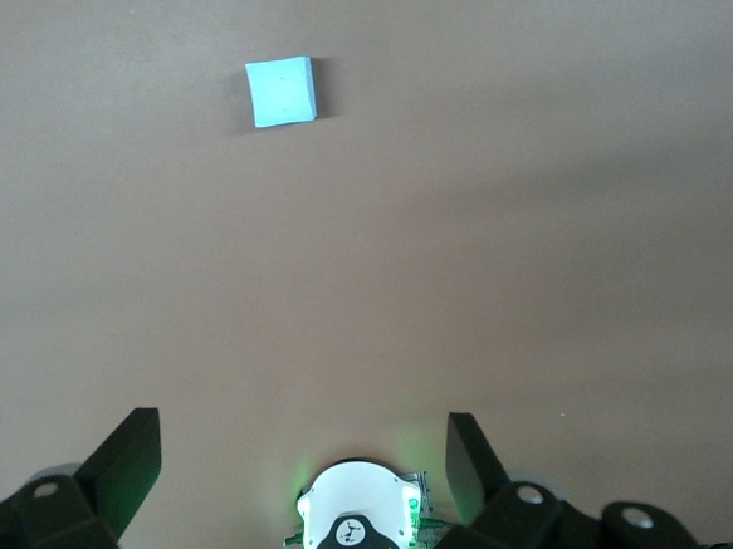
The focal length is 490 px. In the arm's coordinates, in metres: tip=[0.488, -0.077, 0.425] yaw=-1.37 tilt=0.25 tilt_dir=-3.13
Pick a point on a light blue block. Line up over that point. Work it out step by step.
Light blue block: at (282, 84)
Spot straight below the gripper: (341, 190)
Offset right in the picture ≈ -0.055 m
Offset up in the picture ≈ 0.118 m
Picture right, in the arm's axes = (cos(yaw), sin(yaw)) = (cos(-1.37), sin(-1.37)) = (0.199, -0.980)
Picture up, in the arm's axes = (-sin(yaw), cos(yaw)) = (0.980, 0.199)
Move = offset right × picture right + offset up × picture up = -0.055 × (0.199, -0.980) + 0.118 × (0.980, 0.199) = (0.105, 0.077) m
New position = tip + move = (0.488, -0.077) + (0.105, 0.077) = (0.593, 0.000) m
Distance to move = √(0.105² + 0.077²) = 0.130 m
Lined up before the move (within 0.02 m)? 0.130 ≥ 0.02, so no
